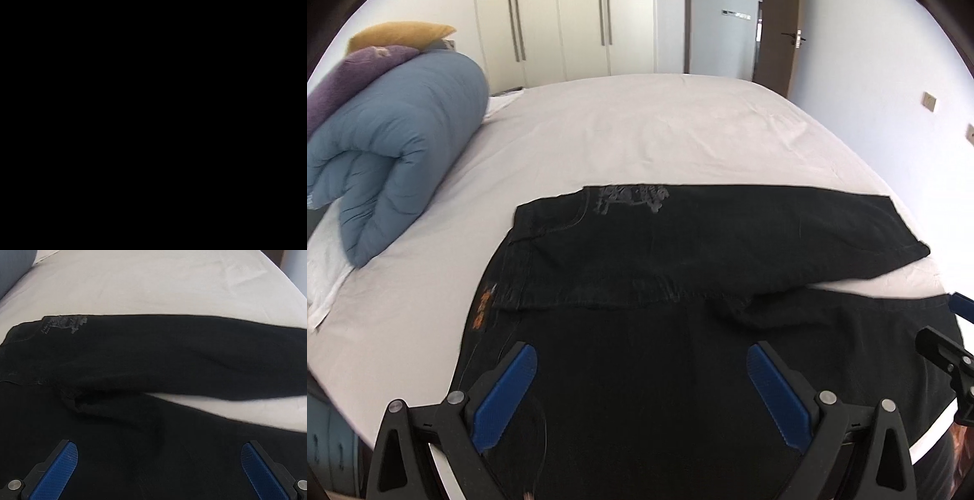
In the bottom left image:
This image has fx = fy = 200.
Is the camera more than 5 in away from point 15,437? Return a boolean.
True
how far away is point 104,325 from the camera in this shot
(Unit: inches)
15.4 in.
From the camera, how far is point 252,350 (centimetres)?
32.9 cm.
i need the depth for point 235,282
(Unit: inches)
20.9 in.
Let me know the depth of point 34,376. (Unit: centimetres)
31.4 cm.
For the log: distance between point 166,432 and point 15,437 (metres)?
0.230 m.
